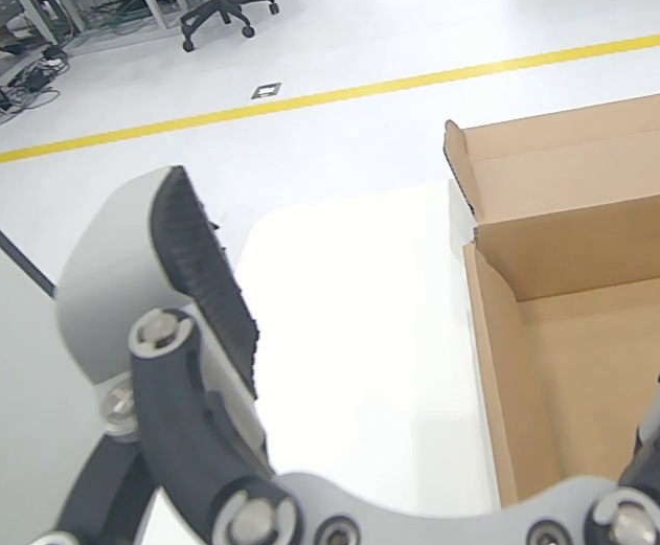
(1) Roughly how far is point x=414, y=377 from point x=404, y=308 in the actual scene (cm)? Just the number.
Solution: 6
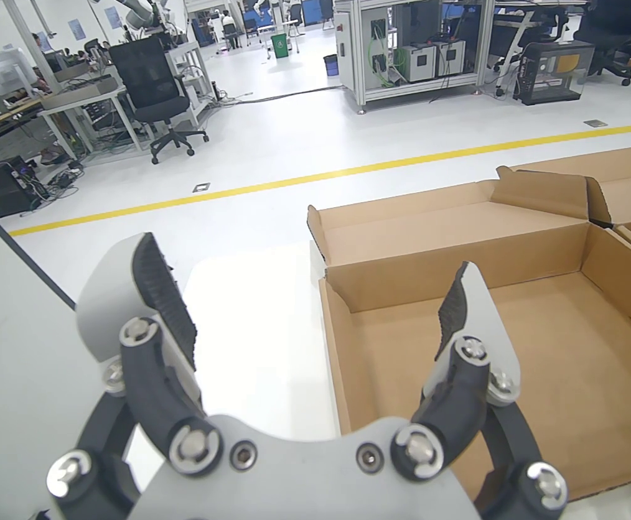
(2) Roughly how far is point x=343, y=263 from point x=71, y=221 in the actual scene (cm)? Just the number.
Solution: 284
